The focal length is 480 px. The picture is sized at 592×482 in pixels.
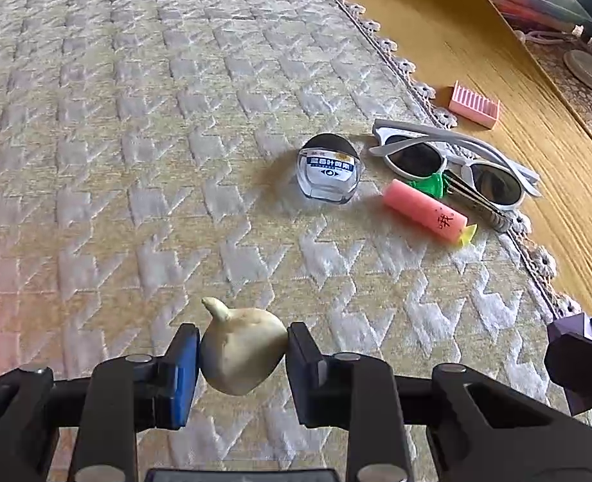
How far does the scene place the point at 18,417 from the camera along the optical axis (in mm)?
68

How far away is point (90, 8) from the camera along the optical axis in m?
0.389

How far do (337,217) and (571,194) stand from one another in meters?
0.207

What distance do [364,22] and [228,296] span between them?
32.6cm

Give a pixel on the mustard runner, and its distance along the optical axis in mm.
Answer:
[537,146], 368 mm

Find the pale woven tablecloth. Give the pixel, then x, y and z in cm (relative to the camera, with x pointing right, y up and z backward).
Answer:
[119, 114], at (-12.0, 8.7, -30.8)

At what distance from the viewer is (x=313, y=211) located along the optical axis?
283 mm

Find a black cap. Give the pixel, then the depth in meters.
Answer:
(328,143), 0.300 meters

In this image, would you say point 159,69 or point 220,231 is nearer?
point 220,231

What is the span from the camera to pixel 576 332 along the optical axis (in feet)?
0.494

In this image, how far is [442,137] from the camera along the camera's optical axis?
0.312 meters

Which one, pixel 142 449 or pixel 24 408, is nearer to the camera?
pixel 24 408

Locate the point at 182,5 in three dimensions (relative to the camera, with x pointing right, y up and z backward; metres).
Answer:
(-0.103, 0.222, -0.408)

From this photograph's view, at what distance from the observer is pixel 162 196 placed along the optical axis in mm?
272

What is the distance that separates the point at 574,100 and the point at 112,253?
0.474m

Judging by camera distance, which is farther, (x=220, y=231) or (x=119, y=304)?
(x=220, y=231)

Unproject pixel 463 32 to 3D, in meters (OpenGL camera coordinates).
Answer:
(0.187, 0.222, -0.468)

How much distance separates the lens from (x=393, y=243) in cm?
27.8

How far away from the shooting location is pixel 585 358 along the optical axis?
138 mm

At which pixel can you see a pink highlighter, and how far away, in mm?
(427, 213), 282 mm

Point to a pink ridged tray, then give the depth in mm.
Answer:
(475,104), 374 mm

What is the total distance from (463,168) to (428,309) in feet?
0.390
